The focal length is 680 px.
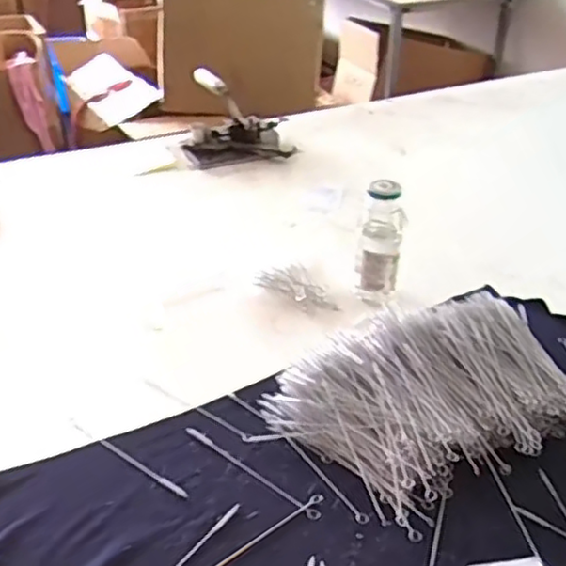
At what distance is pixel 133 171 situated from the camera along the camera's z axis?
119.8 centimetres

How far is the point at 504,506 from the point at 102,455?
38.7 centimetres

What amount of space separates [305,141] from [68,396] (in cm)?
72.1

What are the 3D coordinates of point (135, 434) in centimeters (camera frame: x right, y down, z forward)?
(-14.9, 15.5, 69.6)

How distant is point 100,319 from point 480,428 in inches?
18.25

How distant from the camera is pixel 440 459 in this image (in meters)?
0.623

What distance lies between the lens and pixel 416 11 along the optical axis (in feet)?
7.229

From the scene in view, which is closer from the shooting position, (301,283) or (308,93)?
(301,283)

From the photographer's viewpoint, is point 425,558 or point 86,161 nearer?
point 425,558

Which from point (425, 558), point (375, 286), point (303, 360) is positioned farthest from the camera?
point (375, 286)

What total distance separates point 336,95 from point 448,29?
1.470ft

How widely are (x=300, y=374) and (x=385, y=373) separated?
9.1 centimetres

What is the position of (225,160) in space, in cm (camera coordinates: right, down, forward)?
(-10.1, -21.8, 121.6)

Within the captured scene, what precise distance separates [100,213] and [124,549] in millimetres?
656

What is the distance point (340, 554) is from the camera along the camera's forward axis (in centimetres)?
58.5

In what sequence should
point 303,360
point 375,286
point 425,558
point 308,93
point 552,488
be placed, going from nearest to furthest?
1. point 425,558
2. point 552,488
3. point 303,360
4. point 375,286
5. point 308,93

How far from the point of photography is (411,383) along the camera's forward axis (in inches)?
27.45

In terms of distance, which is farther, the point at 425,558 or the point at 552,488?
the point at 552,488

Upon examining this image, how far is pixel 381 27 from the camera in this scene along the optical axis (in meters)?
2.199

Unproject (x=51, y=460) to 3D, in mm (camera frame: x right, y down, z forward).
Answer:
(-225, 173, 670)

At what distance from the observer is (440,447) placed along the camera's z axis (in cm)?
63.1

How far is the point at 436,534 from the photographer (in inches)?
23.47

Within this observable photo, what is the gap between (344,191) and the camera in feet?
3.761
